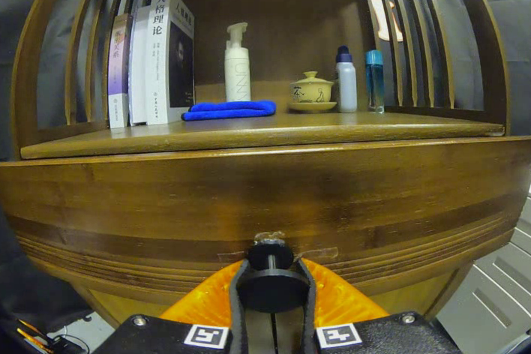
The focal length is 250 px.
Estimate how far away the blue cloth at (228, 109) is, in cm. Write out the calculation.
Real size ~ 13.9 cm
Edge pixels: (186, 112), (275, 107)
Apparent size = sqrt((275 - 186)**2 + (112 - 107)**2) = 89 px
Depth = focal length * real size / apparent size = 250 * 13.9 / 89 = 39.0 cm
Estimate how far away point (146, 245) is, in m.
0.15
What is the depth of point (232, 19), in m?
0.46
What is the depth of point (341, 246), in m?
0.16
